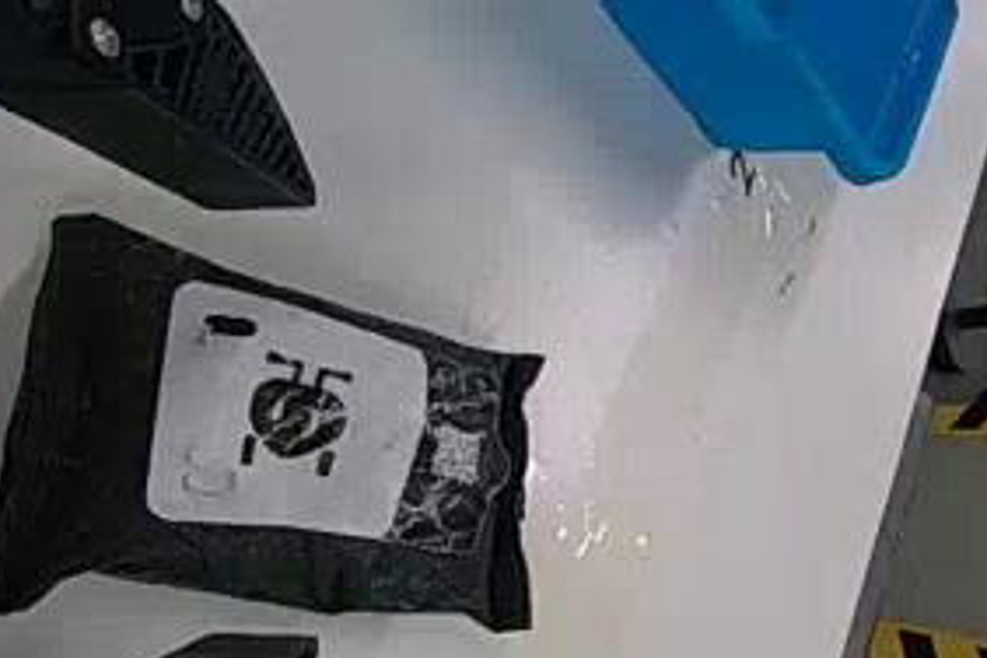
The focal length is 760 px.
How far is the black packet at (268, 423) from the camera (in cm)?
18.9
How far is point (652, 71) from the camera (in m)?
0.31
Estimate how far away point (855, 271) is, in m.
0.41
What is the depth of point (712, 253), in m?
0.33
